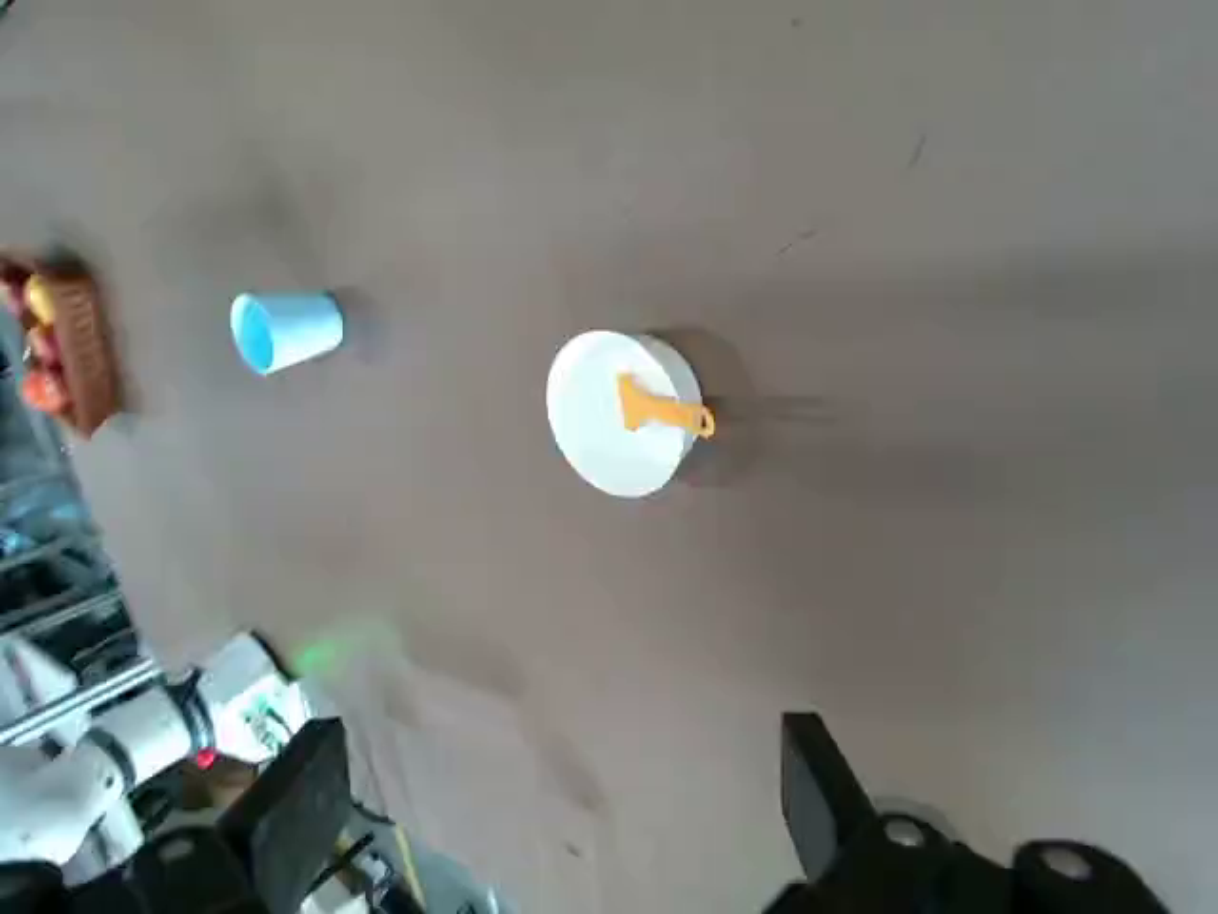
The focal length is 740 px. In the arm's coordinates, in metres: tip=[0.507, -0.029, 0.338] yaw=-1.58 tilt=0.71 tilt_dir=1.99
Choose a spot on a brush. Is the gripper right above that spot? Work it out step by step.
Brush: pixel (665, 408)
Going straight down, the gripper lands at: (978, 370)
Gap right in the image ≈ -0.177 m
Gap up in the image ≈ -0.046 m
Image right, in the arm's axes = (cos(yaw), sin(yaw)) = (cos(-1.58), sin(-1.58)) = (-0.009, -1.000)
Image up, in the arm's axes = (-sin(yaw), cos(yaw)) = (1.000, -0.009)
Move = gap right * image right + gap up * image up = -0.177 * (-0.009, -1.000) + (-0.046) * (1.000, -0.009) = (-0.044, 0.177) m
Target = tip + move = (0.507, -0.029) + (-0.044, 0.177) = (0.463, 0.148) m
Distance to move = sqrt((-0.044)^2 + 0.177^2) = 0.182 m
Lined up (within 0.02 m)? 0.182 >= 0.02, so no
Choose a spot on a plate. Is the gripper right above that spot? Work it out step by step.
Plate: pixel (613, 416)
Going straight down, the gripper lands at: (978, 370)
Gap right in the image ≈ -0.232 m
Gap up in the image ≈ -0.067 m
Image right, in the arm's axes = (cos(yaw), sin(yaw)) = (cos(-1.58), sin(-1.58)) = (-0.009, -1.000)
Image up, in the arm's axes = (-sin(yaw), cos(yaw)) = (1.000, -0.009)
Move = gap right * image right + gap up * image up = -0.232 * (-0.009, -1.000) + (-0.067) * (1.000, -0.009) = (-0.065, 0.233) m
Target = tip + move = (0.507, -0.029) + (-0.065, 0.233) = (0.442, 0.204) m
Distance to move = sqrt((-0.065)^2 + 0.233^2) = 0.242 m
Lined up (within 0.02 m)? 0.242 >= 0.02, so no
